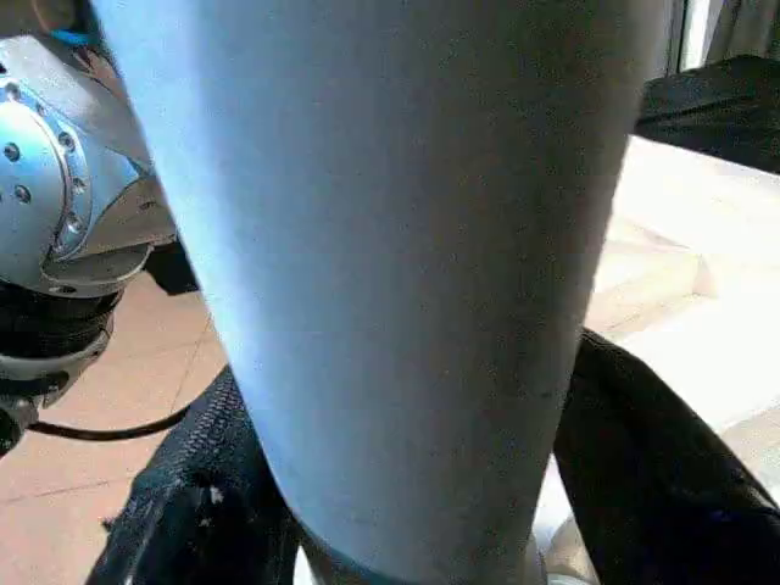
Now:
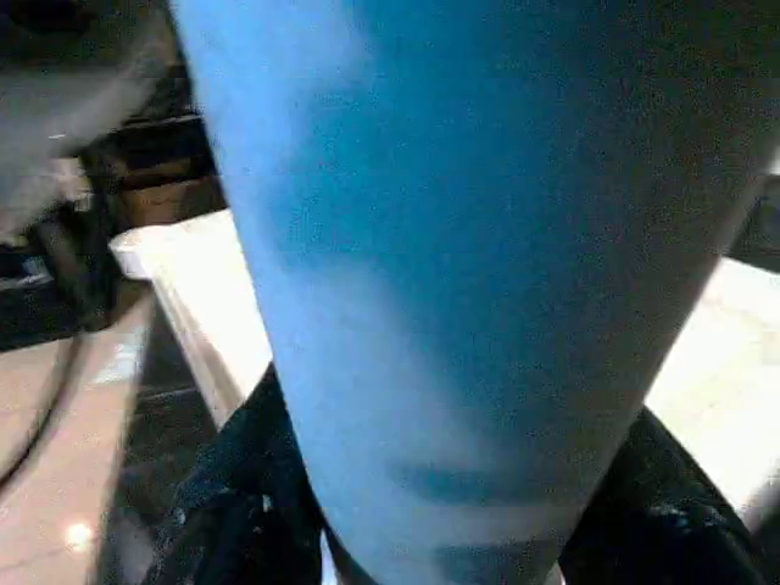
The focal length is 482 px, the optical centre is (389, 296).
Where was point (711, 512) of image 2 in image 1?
on the gripper
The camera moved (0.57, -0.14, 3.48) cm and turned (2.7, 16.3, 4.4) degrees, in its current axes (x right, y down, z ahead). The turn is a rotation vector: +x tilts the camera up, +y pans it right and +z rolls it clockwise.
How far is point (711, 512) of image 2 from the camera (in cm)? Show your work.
Match in image 1: it moves with the camera, so can't triangulate
Estimated depth ≈ 5.9 cm
